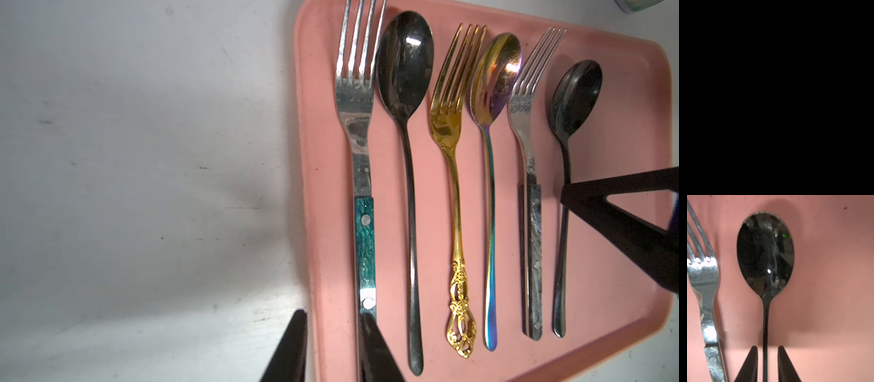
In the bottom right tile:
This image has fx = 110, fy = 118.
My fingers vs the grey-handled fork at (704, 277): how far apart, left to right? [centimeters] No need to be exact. I'd say 5 cm to the left.
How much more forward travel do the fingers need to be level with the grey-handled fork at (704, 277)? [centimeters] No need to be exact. About 2 cm, forward only.
